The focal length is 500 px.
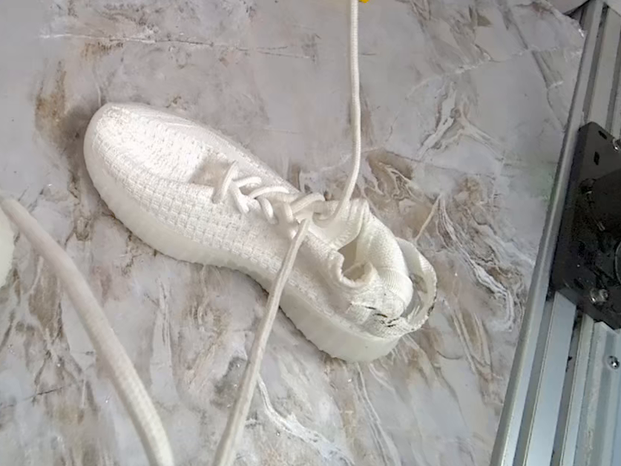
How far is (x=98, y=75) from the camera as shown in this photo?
331mm

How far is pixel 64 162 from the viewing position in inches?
11.66

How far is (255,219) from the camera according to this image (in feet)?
0.986

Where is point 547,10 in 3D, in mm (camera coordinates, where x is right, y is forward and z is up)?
(258, 679, 243)

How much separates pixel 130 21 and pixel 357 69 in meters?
0.198

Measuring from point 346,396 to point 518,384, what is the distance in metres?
0.155

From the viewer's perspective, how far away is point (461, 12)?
0.593 m

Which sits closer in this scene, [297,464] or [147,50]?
[297,464]

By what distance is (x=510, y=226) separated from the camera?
1.656 ft

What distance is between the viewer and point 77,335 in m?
0.268

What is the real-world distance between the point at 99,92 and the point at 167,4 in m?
0.105

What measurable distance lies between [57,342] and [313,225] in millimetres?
162

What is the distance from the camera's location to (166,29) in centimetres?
37.8

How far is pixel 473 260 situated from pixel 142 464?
312 millimetres

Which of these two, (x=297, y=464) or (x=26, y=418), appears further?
(x=297, y=464)

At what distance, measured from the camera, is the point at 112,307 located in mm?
285

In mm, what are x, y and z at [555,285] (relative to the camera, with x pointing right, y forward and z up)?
(195, 503, -41)

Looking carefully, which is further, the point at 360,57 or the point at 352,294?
the point at 360,57

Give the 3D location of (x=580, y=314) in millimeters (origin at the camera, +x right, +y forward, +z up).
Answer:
(216, 512, -65)

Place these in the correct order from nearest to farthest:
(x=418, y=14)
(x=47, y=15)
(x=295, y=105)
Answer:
(x=47, y=15)
(x=295, y=105)
(x=418, y=14)

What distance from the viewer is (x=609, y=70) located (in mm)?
694

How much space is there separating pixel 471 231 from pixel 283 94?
0.630 ft

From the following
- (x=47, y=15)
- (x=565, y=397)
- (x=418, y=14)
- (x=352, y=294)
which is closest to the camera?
(x=352, y=294)
